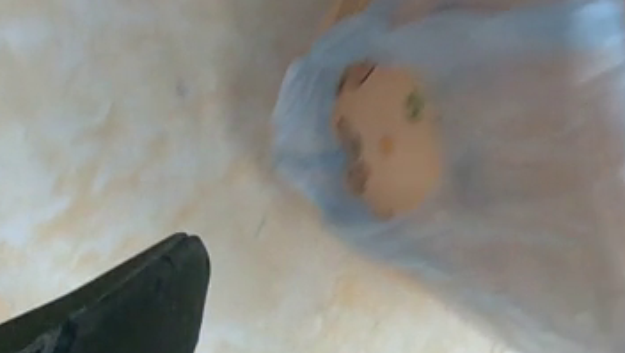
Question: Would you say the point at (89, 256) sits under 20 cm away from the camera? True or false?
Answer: False

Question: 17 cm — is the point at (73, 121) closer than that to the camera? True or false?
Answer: False

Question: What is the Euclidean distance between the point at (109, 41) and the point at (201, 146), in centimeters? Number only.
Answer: 6.7

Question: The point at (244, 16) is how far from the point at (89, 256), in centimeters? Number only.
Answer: 14.4

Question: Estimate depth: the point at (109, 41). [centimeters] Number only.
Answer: 38.5

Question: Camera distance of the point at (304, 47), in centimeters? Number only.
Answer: 42.7

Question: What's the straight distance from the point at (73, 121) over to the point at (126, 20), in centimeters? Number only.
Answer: 5.6

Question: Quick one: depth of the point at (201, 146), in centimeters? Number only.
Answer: 40.2

